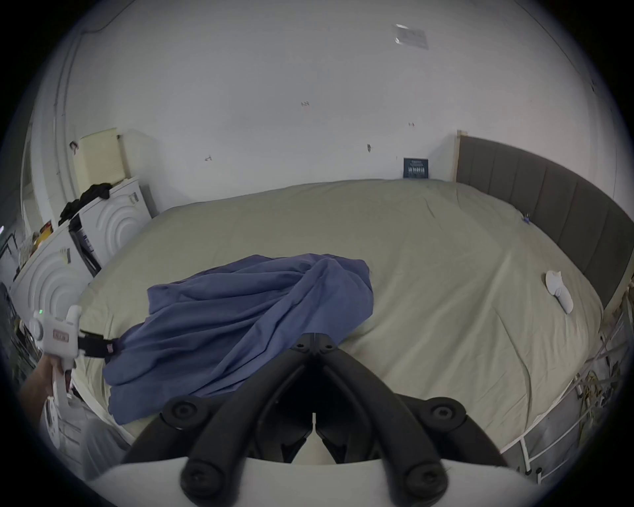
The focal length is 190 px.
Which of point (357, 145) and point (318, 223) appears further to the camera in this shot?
point (357, 145)

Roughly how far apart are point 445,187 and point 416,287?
77.1cm

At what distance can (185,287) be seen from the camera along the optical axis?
0.295 meters

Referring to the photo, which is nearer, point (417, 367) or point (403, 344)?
point (417, 367)

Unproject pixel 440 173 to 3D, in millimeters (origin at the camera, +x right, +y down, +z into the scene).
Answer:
(800, -524, 983)

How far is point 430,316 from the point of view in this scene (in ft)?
0.863

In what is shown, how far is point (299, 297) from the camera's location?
24.6 centimetres

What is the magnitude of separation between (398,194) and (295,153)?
1.995ft

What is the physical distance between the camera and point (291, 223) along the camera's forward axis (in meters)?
0.574

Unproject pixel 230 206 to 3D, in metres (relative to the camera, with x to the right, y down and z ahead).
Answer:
(-0.418, -0.226, 0.825)

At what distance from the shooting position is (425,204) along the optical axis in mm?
609

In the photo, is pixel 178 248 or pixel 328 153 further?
pixel 328 153

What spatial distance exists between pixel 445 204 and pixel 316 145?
72.5cm

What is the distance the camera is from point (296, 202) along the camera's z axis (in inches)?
29.18

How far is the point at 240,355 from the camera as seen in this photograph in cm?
21.3

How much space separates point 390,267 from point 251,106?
42.33 inches

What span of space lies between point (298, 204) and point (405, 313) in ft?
1.847

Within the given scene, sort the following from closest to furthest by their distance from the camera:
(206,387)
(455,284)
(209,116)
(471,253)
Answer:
1. (206,387)
2. (455,284)
3. (471,253)
4. (209,116)

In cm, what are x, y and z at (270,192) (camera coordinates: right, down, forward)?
(-24.4, -32.4, 93.7)

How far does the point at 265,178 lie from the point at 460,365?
1.164 metres

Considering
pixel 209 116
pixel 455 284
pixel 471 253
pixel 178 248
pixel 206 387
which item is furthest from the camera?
pixel 209 116

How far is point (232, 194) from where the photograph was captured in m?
1.087

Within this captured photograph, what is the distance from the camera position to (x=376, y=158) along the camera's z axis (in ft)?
3.180
